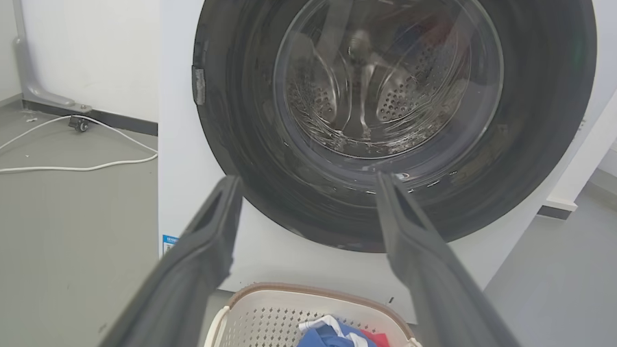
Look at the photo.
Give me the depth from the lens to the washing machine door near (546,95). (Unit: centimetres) 39.5
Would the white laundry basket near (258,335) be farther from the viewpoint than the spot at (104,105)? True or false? False.
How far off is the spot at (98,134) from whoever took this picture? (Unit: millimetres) 1119
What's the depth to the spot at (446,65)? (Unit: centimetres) 44.7
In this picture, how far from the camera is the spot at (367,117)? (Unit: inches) 20.2
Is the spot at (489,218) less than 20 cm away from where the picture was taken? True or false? False.
